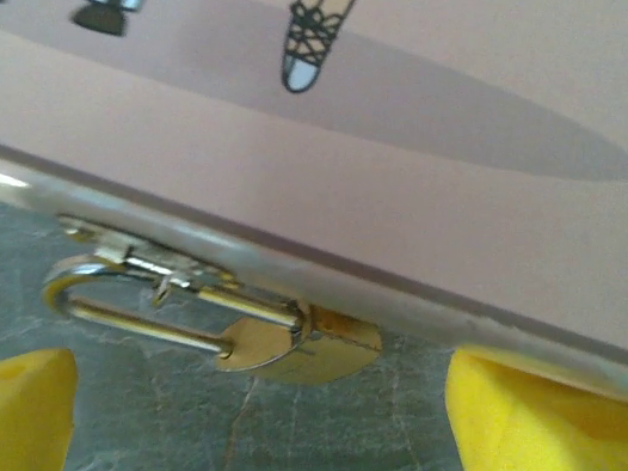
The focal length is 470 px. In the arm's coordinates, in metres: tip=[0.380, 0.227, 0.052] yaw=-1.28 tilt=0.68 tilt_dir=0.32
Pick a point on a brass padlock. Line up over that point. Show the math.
Brass padlock: pixel (293, 347)
Going straight down, the gripper lands at: (263, 370)
Gap right in the image ≈ 0.006 m
Gap up in the image ≈ 0.006 m
Image right, in the arm's axes = (cos(yaw), sin(yaw)) = (cos(-1.28), sin(-1.28)) = (0.287, -0.958)
Image up, in the arm's axes = (-sin(yaw), cos(yaw)) = (0.958, 0.287)
Move = gap right · image right + gap up · image up = 0.006 · (0.287, -0.958) + 0.006 · (0.958, 0.287) = (0.007, -0.004) m
Target = tip + move = (0.380, 0.227) + (0.007, -0.004) = (0.387, 0.223) m
Length of the move = √(0.007² + (-0.004)²) = 0.008 m
Lined up before moving (within 0.02 m)? 0.008 < 0.02, so yes
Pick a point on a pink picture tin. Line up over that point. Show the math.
Pink picture tin: pixel (352, 153)
Going straight down, the gripper lands at: (263, 370)
Gap right in the image ≈ 0.011 m
Gap up in the image ≈ 0.030 m
Image right, in the arm's axes = (cos(yaw), sin(yaw)) = (cos(-1.28), sin(-1.28)) = (0.287, -0.958)
Image up, in the arm's axes = (-sin(yaw), cos(yaw)) = (0.958, 0.287)
Move = gap right · image right + gap up · image up = 0.011 · (0.287, -0.958) + 0.030 · (0.958, 0.287) = (0.032, -0.002) m
Target = tip + move = (0.380, 0.227) + (0.032, -0.002) = (0.412, 0.225) m
Length of the move = √(0.032² + (-0.002)²) = 0.032 m
Lined up before moving (within 0.02 m)? 0.032 ≥ 0.02, so no
